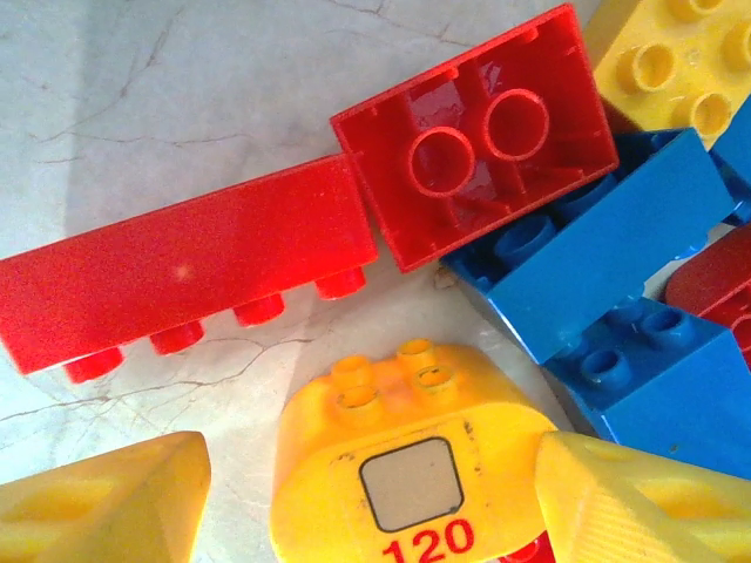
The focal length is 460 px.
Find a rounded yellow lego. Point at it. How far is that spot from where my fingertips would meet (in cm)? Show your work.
Where the fingertips would meet: at (372, 457), depth ≈ 9.3 cm
Rounded yellow lego: at (410, 456), depth ≈ 8.9 cm
Ahead = object depth − fingertip depth = 8.9 − 9.3 = -0.4 cm
Right of the fingertips ≈ 0.7 cm
Down from the fingertips ≈ -0.1 cm
Straight-line distance = √(ahead² + right² + down²) = √((-0.4)² + 0.7² + (-0.1)²) = 0.8 cm
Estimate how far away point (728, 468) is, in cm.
10.0
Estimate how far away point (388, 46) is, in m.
0.10
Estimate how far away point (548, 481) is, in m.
0.09
